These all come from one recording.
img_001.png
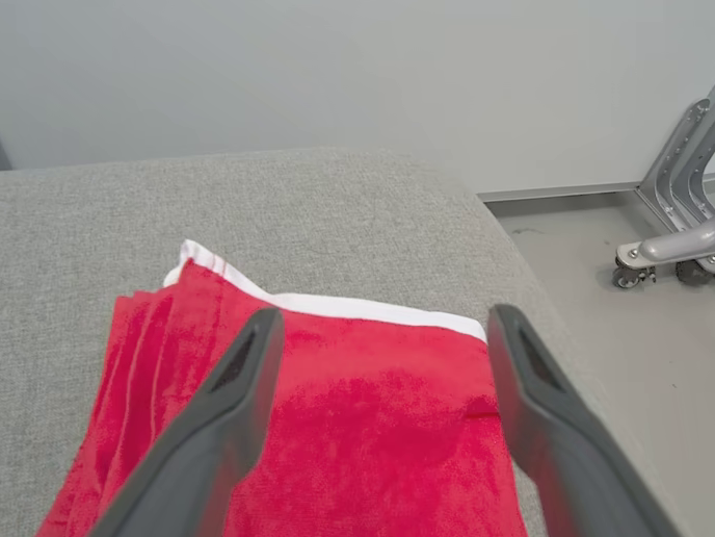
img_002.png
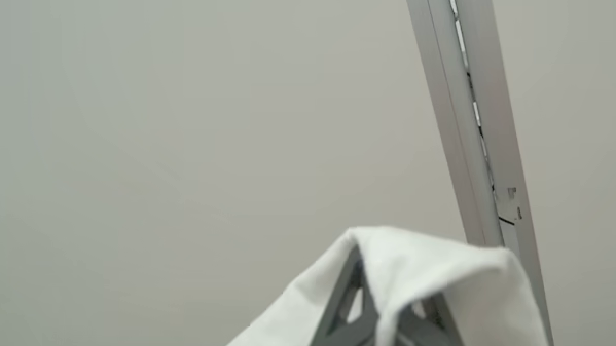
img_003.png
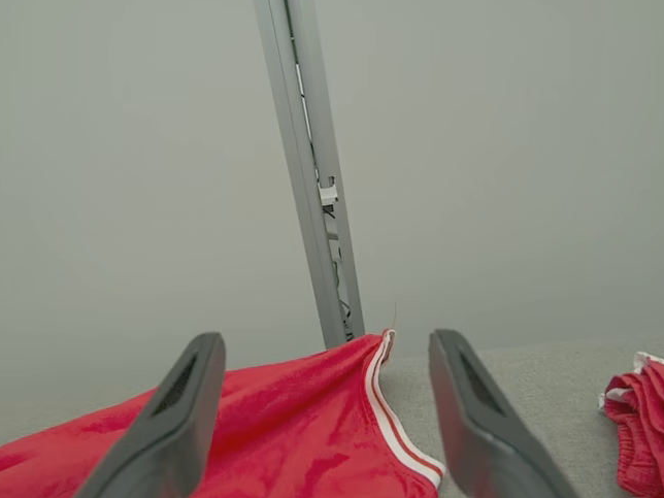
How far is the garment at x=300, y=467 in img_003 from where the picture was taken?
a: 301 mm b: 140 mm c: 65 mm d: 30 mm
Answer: a
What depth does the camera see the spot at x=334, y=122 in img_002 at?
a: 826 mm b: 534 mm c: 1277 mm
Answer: b
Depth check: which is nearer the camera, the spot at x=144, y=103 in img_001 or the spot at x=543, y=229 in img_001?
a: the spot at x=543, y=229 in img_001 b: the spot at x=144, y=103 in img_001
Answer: b
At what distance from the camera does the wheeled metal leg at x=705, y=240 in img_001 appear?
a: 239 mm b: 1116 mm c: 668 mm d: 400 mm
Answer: c
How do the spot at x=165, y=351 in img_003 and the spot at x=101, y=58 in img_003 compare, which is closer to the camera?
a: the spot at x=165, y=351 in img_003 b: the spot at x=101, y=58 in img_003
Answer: b
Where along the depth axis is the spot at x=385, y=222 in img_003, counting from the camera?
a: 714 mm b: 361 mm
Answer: a
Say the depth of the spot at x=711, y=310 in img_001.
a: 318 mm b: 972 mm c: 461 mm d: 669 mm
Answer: d
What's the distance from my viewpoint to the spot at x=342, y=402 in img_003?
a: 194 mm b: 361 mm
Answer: b
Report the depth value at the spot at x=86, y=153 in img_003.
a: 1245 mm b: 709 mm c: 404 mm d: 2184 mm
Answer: b
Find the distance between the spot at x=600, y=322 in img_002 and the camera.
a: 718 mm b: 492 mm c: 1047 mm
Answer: b
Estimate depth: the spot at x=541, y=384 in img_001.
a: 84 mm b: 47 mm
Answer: a
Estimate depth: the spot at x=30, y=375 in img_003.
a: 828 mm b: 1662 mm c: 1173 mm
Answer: a
